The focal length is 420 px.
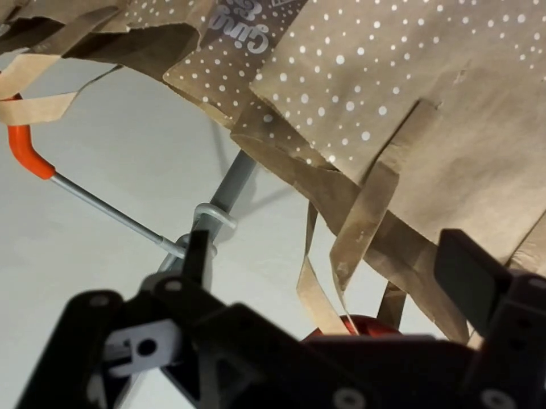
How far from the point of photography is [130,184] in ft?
2.17

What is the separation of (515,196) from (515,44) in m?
0.10

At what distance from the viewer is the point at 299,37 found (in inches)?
9.27

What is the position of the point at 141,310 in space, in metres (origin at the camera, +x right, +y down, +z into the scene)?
(-0.036, 0.029, 0.111)

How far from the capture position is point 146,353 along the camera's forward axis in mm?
113

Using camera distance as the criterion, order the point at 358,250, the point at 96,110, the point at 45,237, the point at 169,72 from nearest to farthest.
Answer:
the point at 358,250 < the point at 169,72 < the point at 45,237 < the point at 96,110

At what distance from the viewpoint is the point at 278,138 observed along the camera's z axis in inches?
10.32

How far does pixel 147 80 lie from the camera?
735 millimetres

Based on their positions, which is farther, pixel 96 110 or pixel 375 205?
pixel 96 110

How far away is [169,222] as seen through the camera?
64.7 cm

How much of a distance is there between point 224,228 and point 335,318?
0.41 metres

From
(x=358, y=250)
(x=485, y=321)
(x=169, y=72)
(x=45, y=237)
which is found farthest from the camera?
(x=45, y=237)

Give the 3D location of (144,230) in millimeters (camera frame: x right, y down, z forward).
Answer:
(-133, 27, 426)

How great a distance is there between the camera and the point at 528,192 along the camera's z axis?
277 millimetres

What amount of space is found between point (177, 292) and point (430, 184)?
0.20 meters

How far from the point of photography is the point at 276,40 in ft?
1.16

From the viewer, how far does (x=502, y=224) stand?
276 millimetres

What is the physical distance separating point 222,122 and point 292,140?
0.297 ft

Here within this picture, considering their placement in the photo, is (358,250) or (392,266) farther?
(392,266)

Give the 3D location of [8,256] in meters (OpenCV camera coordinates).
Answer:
(-0.401, 0.079, 0.611)

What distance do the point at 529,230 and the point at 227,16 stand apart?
27.1 cm

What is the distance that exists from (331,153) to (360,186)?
28 millimetres

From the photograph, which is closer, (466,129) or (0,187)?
(466,129)
